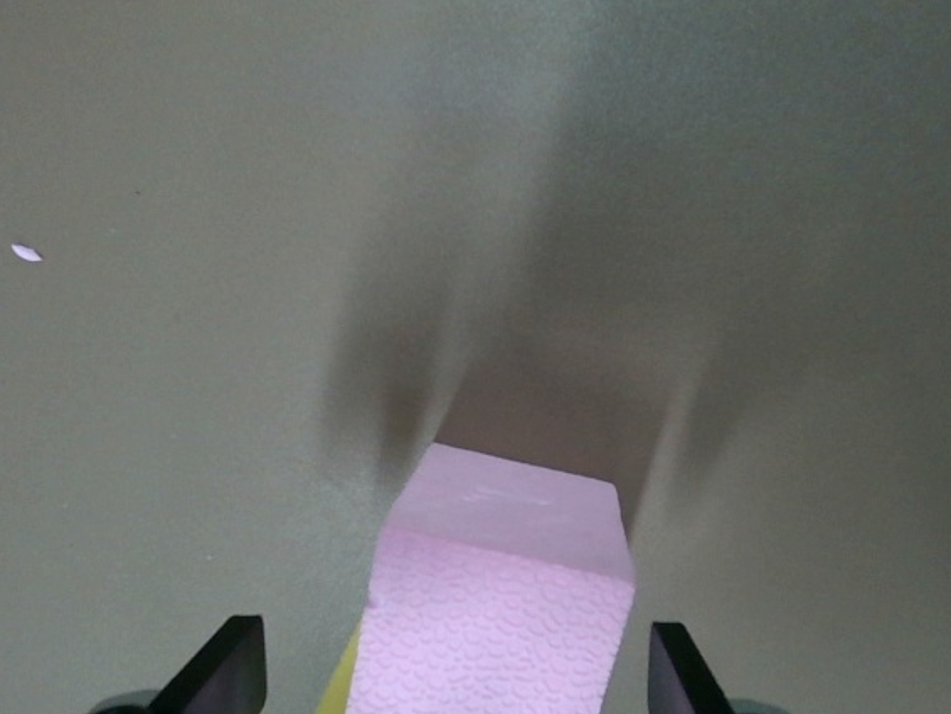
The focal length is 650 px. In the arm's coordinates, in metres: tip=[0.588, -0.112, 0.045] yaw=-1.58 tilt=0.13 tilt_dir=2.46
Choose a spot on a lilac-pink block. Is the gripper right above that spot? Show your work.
Lilac-pink block: pixel (502, 585)
Going straight down, the gripper lands at: (457, 654)
Offset right in the picture: about 0.012 m
Offset up in the picture: about 0.024 m
Picture right, in the arm's axes = (cos(yaw), sin(yaw)) = (cos(-1.58), sin(-1.58)) = (-0.009, -1.000)
Picture up, in the arm's axes = (-sin(yaw), cos(yaw)) = (1.000, -0.009)
Move = offset right * picture right + offset up * picture up = 0.012 * (-0.009, -1.000) + 0.024 * (1.000, -0.009) = (0.024, -0.012) m
Target = tip + move = (0.588, -0.112) + (0.024, -0.012) = (0.612, -0.124) m
Length of the move = sqrt(0.024^2 + (-0.012)^2) = 0.027 m
Lined up (within 0.02 m)? 0.027 >= 0.02, so no
